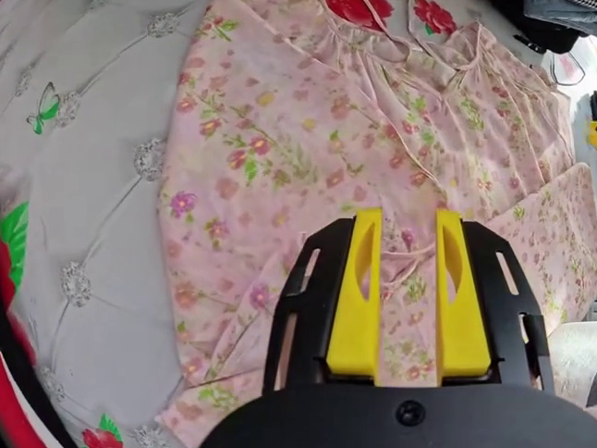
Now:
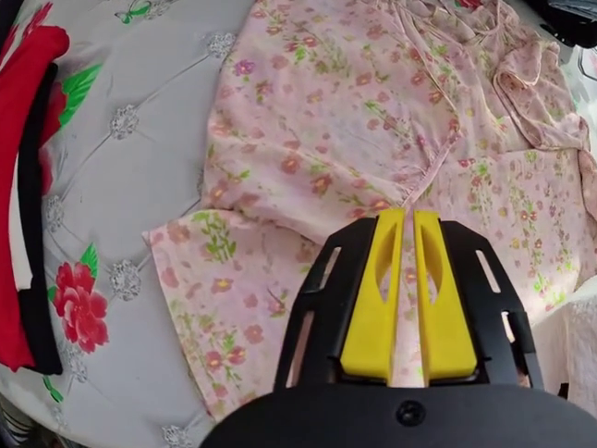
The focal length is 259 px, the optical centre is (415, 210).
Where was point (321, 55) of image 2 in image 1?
[277, 162]
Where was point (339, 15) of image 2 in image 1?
[292, 84]
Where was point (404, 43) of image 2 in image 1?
[378, 120]
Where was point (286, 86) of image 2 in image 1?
[243, 217]
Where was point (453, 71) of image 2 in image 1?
[435, 136]
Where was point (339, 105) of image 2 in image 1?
[310, 219]
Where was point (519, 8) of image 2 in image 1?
[491, 20]
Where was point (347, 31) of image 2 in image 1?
[306, 112]
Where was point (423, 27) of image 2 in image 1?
[396, 77]
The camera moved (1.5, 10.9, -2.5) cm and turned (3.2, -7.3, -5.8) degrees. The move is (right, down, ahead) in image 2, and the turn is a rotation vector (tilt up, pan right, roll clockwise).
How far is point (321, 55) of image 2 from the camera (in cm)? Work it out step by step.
In image 1: (277, 162)
Lens distortion: too large to triangulate
Estimated depth ~ 20.6 cm
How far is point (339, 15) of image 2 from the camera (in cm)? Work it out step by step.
In image 1: (292, 84)
Lens distortion: too large to triangulate
Estimated depth ~ 22.5 cm
